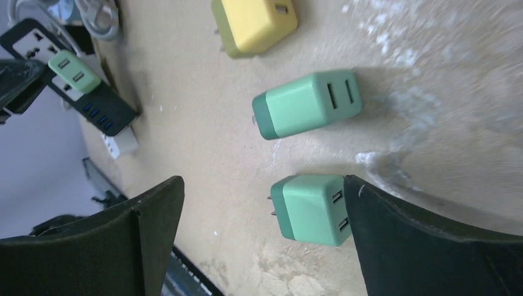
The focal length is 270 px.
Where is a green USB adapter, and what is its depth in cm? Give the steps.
Location: (70, 68)
Edges: (65, 81), (83, 62)
Span in the image = sqrt((83 - 65)**2 + (81 - 62)**2) = 26 px
Physical span ~ 3.0 cm
Depth = focal length * physical span / span in the image = 270 * 3.0 / 26 = 31.2 cm
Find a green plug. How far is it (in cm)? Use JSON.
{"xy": [316, 101], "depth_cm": 12.2}
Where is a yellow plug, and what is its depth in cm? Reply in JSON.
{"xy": [255, 21], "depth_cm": 15.2}
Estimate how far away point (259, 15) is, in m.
0.148
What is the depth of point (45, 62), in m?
0.312
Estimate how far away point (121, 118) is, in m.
0.356
